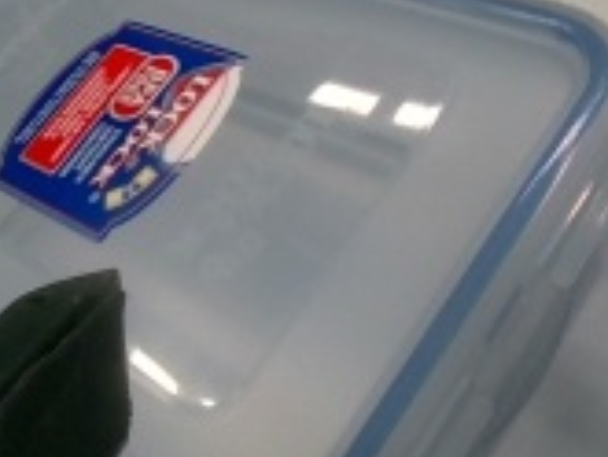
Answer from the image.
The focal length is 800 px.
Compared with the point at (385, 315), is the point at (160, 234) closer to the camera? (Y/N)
N
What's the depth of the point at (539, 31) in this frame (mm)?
Maybe 167 millimetres.
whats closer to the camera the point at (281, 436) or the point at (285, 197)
The point at (281, 436) is closest.
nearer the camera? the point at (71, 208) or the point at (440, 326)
The point at (440, 326), it seems.
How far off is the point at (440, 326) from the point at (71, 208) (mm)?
roughly 88 millimetres
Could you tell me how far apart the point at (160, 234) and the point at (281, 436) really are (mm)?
Best guess: 55 millimetres.
